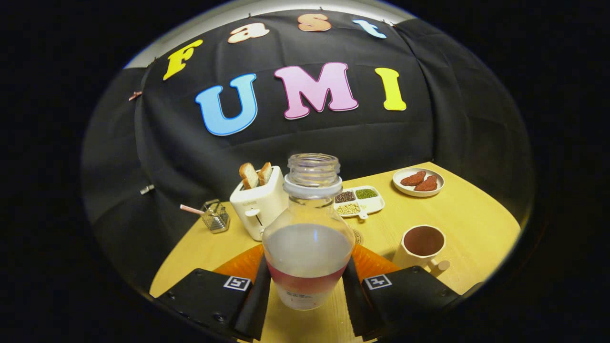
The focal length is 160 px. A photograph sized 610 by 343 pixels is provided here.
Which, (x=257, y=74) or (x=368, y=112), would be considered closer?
(x=257, y=74)

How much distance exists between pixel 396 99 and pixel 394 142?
292 mm

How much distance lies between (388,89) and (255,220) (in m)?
0.930

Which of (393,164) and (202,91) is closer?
(202,91)

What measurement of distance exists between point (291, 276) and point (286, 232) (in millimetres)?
32

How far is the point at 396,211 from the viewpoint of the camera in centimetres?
39.9

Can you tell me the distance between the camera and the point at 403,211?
1.281 ft

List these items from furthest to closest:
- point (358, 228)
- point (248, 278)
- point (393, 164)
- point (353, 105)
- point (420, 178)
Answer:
point (393, 164) → point (353, 105) → point (420, 178) → point (358, 228) → point (248, 278)

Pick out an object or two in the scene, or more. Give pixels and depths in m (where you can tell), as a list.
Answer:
- bottle (308, 238): 0.074 m
- small plate (418, 181): 0.491 m
- cup (421, 245): 0.214 m
- white divided tray (359, 202): 0.463 m
- white toaster (258, 205): 0.336 m
- small wire basket (215, 216)

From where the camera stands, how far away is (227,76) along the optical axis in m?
0.524

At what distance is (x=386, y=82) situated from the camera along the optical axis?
0.630 m

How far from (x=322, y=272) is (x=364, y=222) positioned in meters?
0.359

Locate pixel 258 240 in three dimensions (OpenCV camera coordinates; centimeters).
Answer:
(-14.2, 19.8, 38.4)

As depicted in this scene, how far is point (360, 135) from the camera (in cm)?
71.5

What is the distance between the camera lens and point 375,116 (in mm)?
692

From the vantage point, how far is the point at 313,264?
0.070 m

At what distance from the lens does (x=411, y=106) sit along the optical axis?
698mm

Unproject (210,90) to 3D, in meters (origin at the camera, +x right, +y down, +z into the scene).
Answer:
(-0.483, -0.492, 0.531)
